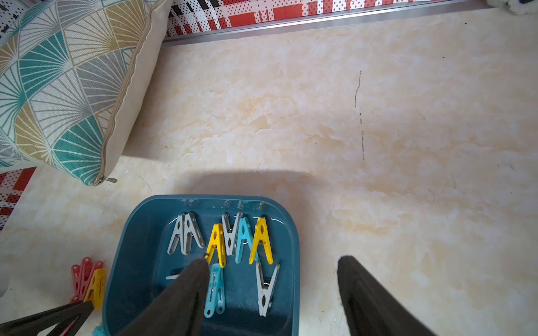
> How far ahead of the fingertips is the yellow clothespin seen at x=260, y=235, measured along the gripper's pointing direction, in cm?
12.6 centimeters.
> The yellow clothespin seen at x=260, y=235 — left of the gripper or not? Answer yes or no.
Yes.
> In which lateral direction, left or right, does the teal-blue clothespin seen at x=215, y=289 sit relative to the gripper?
Left.
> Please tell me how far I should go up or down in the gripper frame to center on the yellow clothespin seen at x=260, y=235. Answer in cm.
10.3 centimeters down.
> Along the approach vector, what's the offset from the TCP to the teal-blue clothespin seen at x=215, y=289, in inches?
3.6 inches.
